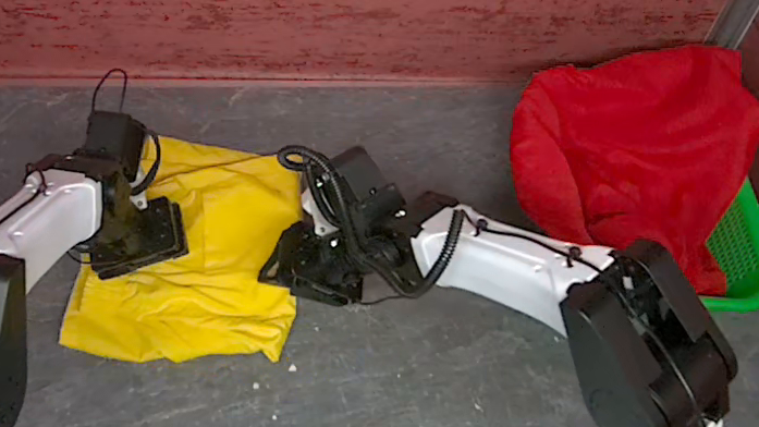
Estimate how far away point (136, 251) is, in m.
0.87
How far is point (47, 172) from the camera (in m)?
0.71
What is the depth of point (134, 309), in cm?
94.6
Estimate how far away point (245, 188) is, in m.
1.05
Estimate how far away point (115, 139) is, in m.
0.81
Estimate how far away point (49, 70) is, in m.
1.25
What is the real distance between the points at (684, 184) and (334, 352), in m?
0.51
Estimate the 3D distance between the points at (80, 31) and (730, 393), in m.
0.96
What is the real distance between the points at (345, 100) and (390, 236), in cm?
52.3
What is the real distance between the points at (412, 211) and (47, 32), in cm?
71.5
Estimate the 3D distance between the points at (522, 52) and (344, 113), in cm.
29.2
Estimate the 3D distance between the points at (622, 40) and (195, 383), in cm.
81.3
